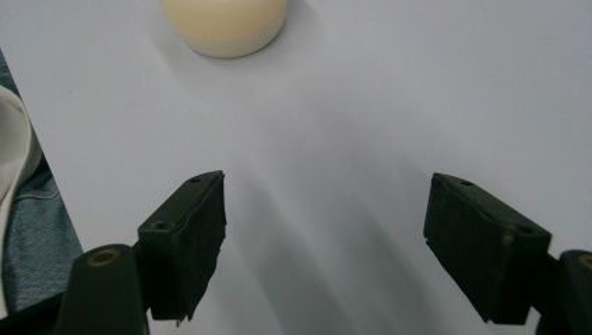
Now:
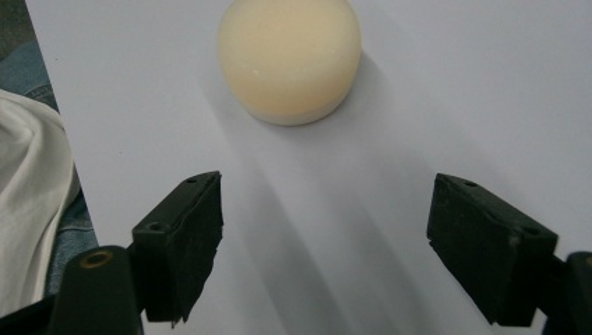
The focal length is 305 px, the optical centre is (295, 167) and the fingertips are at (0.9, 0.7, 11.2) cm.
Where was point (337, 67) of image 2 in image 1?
out of view
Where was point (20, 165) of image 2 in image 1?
out of view
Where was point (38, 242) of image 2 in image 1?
out of view
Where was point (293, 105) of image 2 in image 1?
[227, 29]
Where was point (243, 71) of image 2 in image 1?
out of view
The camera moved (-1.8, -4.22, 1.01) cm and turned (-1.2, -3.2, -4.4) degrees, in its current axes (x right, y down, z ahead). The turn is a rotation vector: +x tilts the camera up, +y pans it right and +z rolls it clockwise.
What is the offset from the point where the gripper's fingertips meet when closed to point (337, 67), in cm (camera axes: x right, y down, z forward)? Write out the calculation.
Match in image 1: out of view, so can't triangulate
Depth ≈ 12.4 cm
Right of the camera = (x − centre x) × depth / focal length = (337 − 295) × 12.4 / 305 = 1.7 cm
Down from the camera = (y − centre y) × depth / focal length = (67 − 167) × 12.4 / 305 = -4.1 cm
From the fingertips = (right, down, depth) − fingertips = (1.7, -4.1, 12.4) − (0.9, 0.7, 11.2) = (0.8, -4.8, 1.2) cm
Is that point where the fingertips would close? no
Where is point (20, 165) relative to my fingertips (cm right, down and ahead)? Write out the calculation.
Match in image 1: out of view, so can't triangulate
Depth ≈ 23.7 cm
Right of the camera ≈ -21.6 cm
Down from the camera ≈ -0.1 cm
From the fingertips = (right, down, depth) − fingertips = (-21.6, -0.1, 23.7) − (0.9, 0.7, 11.2) = (-22.5, -0.8, 12.5) cm
Is that point where the fingertips would close? no
